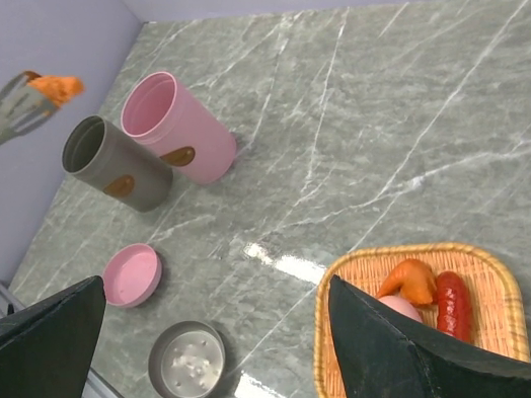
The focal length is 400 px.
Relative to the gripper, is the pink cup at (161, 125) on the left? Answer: Yes
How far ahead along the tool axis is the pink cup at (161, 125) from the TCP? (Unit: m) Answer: 0.375 m
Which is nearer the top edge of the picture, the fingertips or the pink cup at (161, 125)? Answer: The pink cup at (161, 125)
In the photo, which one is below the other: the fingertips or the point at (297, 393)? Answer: The point at (297, 393)
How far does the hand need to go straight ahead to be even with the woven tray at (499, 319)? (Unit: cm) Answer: 10.0 cm
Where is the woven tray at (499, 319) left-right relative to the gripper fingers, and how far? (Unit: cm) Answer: Right 26.1 cm
